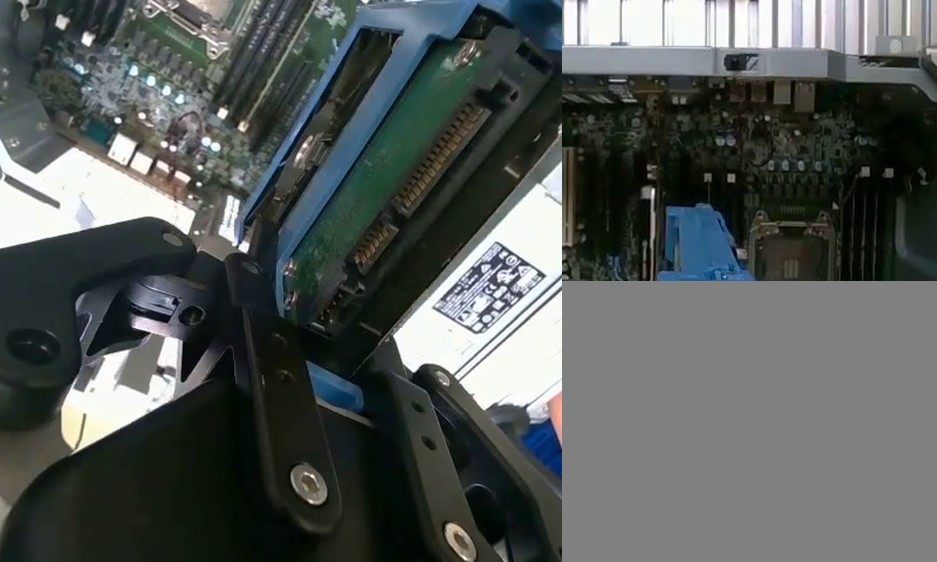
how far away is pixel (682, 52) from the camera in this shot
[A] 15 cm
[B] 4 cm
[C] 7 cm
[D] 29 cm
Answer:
[D] 29 cm
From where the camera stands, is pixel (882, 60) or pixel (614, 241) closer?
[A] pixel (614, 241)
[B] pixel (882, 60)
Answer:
[B] pixel (882, 60)
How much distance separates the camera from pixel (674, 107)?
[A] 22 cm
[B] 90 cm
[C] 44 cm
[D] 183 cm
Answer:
[C] 44 cm
